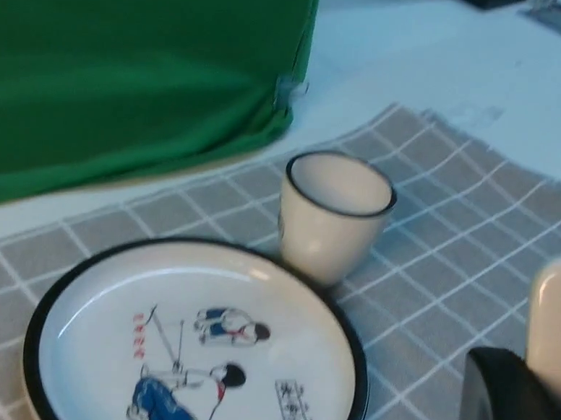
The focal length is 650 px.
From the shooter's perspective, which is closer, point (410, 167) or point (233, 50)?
point (233, 50)

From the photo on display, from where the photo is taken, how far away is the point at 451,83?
0.85 meters

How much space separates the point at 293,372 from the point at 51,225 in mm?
197

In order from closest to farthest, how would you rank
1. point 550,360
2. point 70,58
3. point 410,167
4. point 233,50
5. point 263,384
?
point 550,360, point 263,384, point 70,58, point 233,50, point 410,167

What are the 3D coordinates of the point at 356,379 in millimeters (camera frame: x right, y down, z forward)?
(44, 99, 375)

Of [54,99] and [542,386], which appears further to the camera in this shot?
[54,99]

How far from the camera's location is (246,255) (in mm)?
437

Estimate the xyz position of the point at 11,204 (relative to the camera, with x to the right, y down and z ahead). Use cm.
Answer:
(-18.6, -0.4, 46.1)

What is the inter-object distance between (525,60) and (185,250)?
0.76 m

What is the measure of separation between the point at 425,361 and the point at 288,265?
0.11m

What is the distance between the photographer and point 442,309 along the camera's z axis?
47.7cm

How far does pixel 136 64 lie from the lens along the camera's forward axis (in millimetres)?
474

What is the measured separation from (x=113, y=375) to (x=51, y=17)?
0.22 metres

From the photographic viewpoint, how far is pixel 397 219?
0.56 meters

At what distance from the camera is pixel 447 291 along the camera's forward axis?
496mm

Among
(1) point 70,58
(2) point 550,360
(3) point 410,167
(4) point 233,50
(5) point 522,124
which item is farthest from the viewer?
(5) point 522,124

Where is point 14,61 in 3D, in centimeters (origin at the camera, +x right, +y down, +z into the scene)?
(-16.4, -9.2, 41.4)

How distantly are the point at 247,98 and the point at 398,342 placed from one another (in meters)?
0.25

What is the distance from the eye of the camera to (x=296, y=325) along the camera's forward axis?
0.41 m

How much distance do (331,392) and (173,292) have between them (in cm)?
11.8

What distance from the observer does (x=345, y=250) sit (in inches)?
16.59

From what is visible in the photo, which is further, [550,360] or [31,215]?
[31,215]

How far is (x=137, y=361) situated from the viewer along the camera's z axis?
1.206 feet
